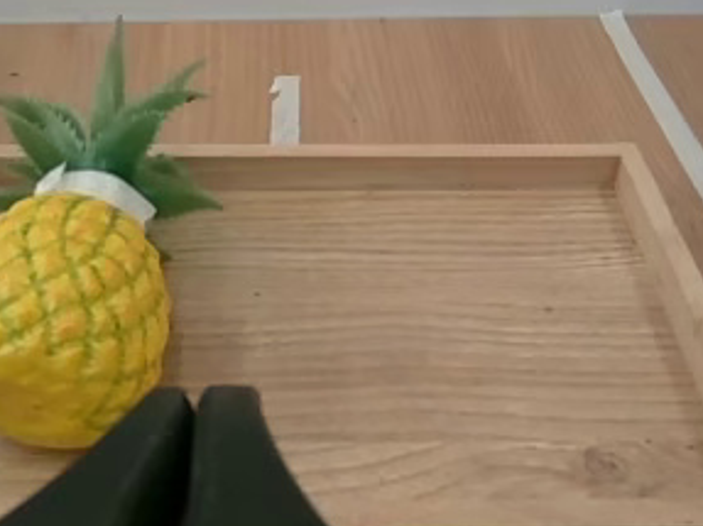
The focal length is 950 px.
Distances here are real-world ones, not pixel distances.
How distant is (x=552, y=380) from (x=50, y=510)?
221mm

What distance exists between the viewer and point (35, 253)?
234 mm

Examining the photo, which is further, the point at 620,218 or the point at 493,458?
the point at 620,218

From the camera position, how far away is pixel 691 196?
0.365m

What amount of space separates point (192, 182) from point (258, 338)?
0.077m

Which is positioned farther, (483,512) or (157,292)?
(157,292)

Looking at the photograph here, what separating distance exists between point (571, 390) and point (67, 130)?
0.170m

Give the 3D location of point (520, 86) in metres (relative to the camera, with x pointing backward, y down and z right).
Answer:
(-0.426, -0.080, 0.076)

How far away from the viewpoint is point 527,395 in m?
0.281

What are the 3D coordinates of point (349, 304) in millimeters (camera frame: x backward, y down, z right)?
(-307, 13, -1)

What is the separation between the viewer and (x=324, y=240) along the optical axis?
1.082ft

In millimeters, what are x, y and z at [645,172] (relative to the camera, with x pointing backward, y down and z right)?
(-339, -33, 104)

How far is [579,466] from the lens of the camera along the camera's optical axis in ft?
0.860

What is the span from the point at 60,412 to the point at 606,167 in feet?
0.697

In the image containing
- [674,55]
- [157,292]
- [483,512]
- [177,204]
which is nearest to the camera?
[483,512]

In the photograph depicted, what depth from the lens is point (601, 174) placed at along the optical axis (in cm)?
35.0

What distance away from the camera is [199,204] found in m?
0.319

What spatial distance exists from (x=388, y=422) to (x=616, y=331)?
0.081 m

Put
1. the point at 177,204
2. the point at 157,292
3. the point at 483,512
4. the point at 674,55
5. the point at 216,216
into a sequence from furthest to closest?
1. the point at 674,55
2. the point at 216,216
3. the point at 177,204
4. the point at 157,292
5. the point at 483,512

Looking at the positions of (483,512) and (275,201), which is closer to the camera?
(483,512)

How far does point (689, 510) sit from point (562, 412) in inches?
1.95

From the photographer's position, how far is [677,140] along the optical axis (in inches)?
15.52

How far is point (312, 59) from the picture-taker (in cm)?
44.4
